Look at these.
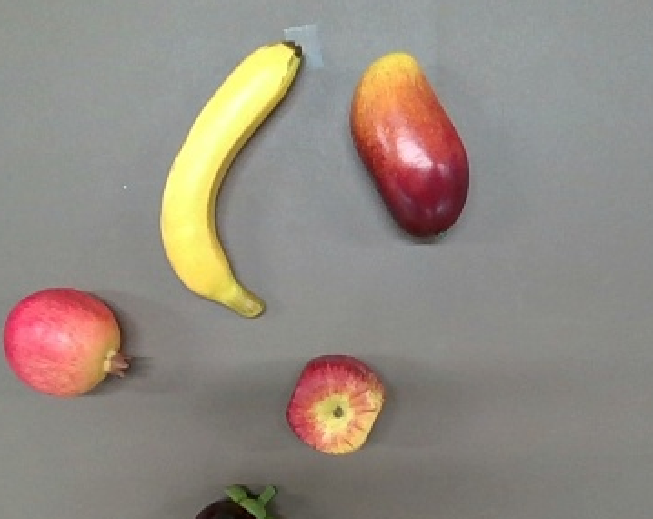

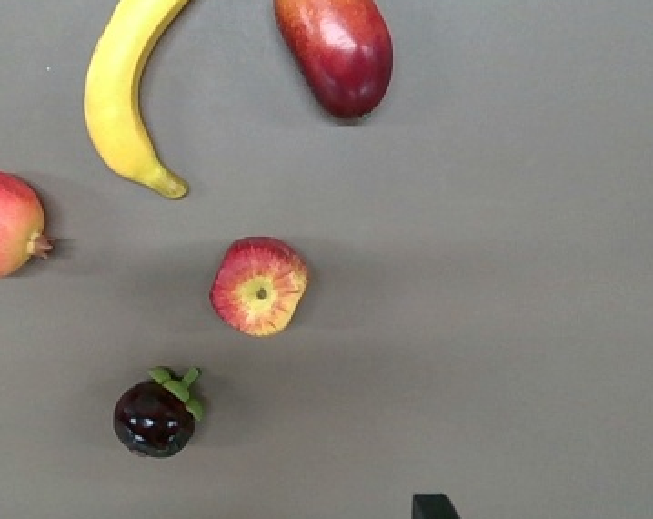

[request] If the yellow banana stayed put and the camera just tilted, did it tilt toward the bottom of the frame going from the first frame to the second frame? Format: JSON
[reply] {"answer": "yes"}
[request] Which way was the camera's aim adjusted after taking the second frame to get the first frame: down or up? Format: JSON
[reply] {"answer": "up"}
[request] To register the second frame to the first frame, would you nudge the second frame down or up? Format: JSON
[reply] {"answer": "down"}
